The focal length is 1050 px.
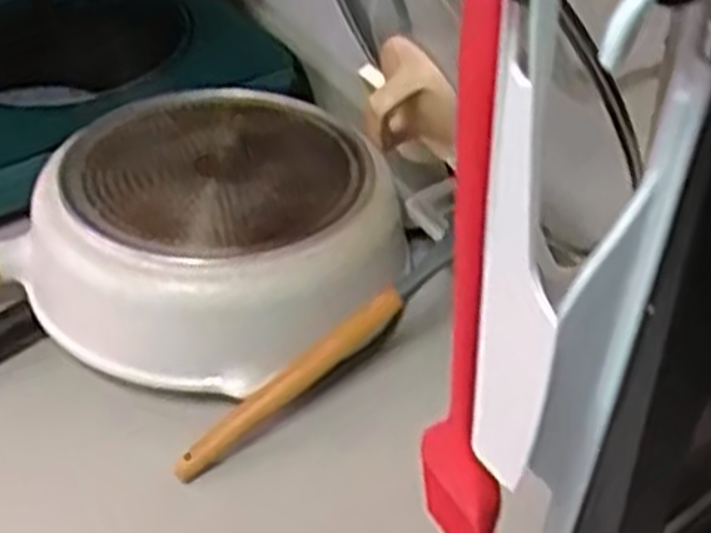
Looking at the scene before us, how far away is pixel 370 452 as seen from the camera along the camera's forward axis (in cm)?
71.8

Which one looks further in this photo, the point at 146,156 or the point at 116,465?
the point at 146,156

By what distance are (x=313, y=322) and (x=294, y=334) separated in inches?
0.59

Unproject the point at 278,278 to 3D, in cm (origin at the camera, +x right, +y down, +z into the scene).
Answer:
(-5.0, 0.8, 68.4)

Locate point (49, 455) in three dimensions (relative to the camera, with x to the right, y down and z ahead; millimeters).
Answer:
(-206, 127, 705)

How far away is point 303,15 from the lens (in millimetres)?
1087

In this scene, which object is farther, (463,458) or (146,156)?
(146,156)

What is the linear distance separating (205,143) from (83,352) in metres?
0.183

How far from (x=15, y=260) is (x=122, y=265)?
0.134 meters

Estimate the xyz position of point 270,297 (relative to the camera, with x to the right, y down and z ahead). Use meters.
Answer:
(-0.055, 0.020, 0.686)

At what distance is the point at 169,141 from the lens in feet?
2.525

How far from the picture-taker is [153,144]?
79.7cm

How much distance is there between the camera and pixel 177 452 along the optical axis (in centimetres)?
67.9

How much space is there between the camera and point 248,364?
0.698m

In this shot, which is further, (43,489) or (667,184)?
(43,489)

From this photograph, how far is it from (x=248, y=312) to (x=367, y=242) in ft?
0.298

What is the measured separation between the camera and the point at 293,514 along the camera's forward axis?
0.712m

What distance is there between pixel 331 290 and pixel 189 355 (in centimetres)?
10.6

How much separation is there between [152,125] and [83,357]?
193mm

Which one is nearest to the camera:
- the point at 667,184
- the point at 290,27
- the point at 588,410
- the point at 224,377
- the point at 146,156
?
the point at 667,184

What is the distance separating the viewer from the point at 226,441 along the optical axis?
0.685 metres

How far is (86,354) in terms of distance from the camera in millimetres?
722

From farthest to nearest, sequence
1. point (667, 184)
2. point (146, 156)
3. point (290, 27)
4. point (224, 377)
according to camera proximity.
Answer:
1. point (290, 27)
2. point (146, 156)
3. point (224, 377)
4. point (667, 184)
